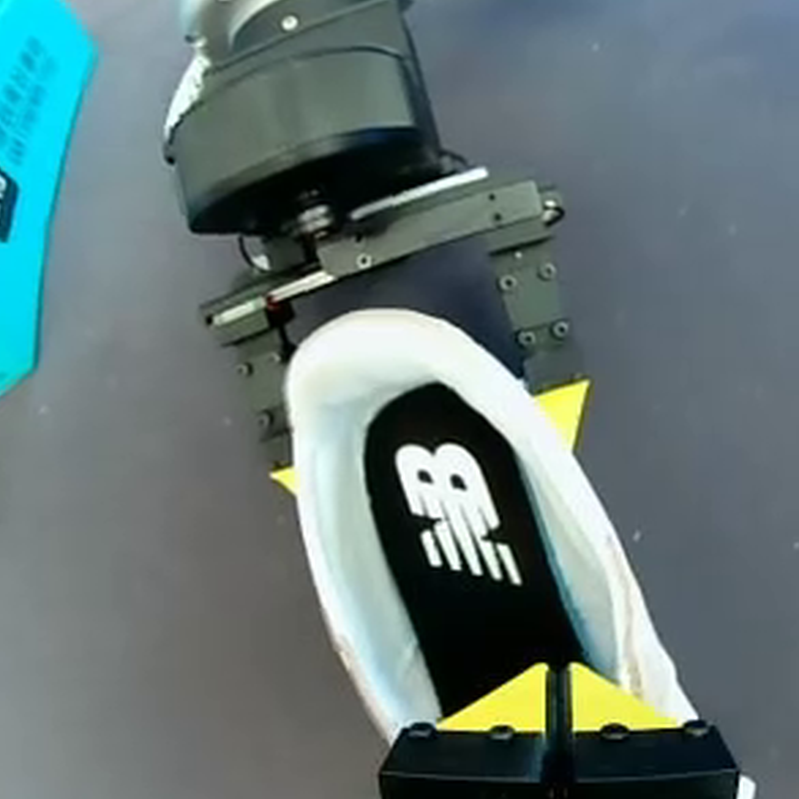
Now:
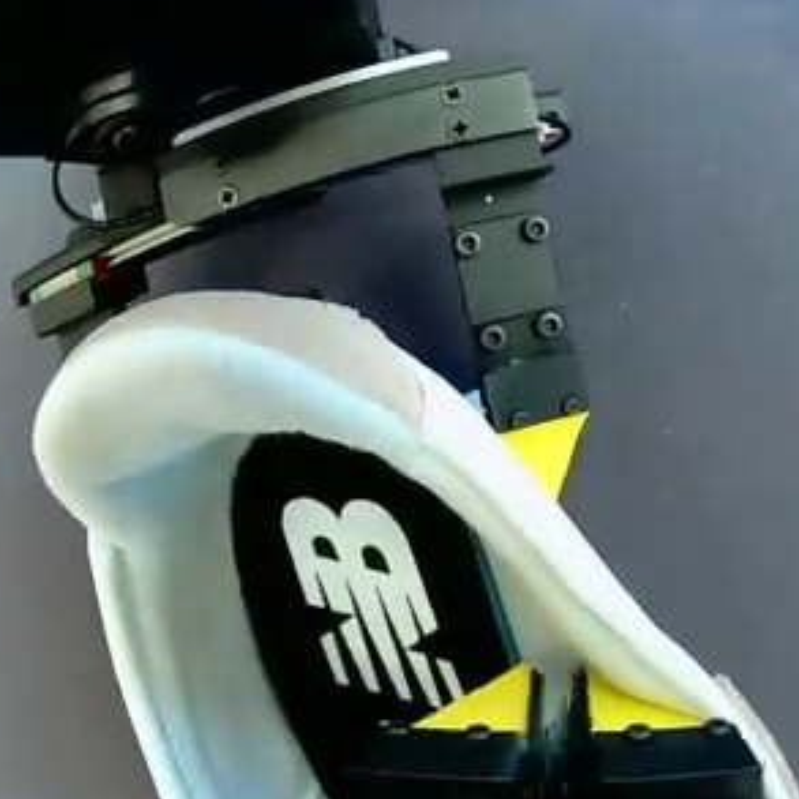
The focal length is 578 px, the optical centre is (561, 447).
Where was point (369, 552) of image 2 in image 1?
[454, 478]
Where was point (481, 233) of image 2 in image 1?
[515, 276]
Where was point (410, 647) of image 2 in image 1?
[481, 538]
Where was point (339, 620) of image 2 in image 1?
[433, 522]
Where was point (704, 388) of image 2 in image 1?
[684, 373]
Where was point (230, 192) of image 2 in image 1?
[365, 257]
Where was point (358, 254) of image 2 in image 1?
[431, 289]
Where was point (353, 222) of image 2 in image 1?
[425, 266]
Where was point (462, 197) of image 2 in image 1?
[501, 256]
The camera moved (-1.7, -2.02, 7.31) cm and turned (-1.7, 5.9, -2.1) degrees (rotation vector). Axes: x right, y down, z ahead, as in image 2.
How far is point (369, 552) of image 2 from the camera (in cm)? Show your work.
Same point in image 1: (454, 478)
Lens distortion: too large to triangulate
Estimated depth ≈ 12.5 cm
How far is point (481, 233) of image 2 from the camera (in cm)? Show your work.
Same point in image 1: (515, 276)
Lens distortion: too large to triangulate
Estimated depth ≈ 10.9 cm
